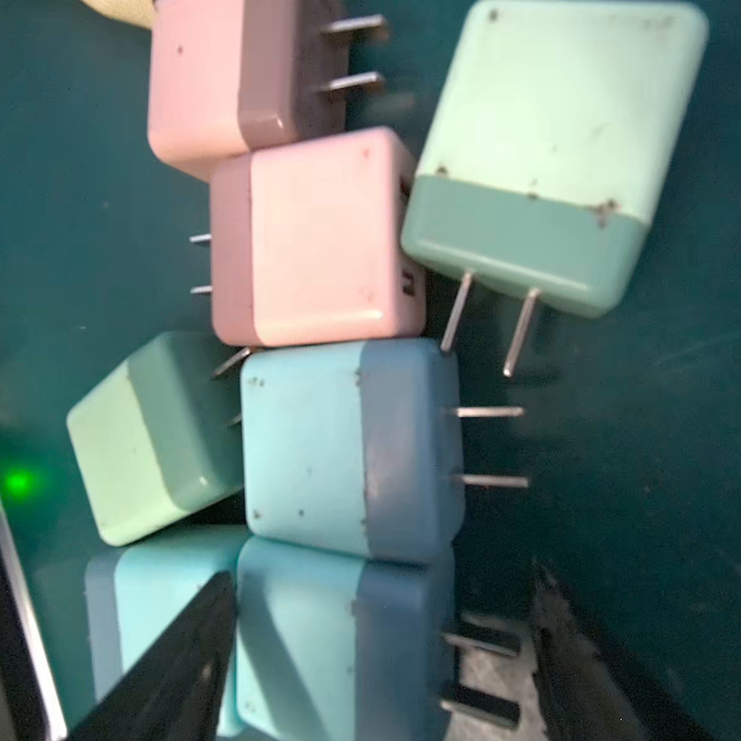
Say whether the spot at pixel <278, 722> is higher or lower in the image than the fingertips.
Lower

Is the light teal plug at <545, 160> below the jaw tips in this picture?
No

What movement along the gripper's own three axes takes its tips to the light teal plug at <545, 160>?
Right by 0.024 m, up by 0.084 m, forward by 0.018 m

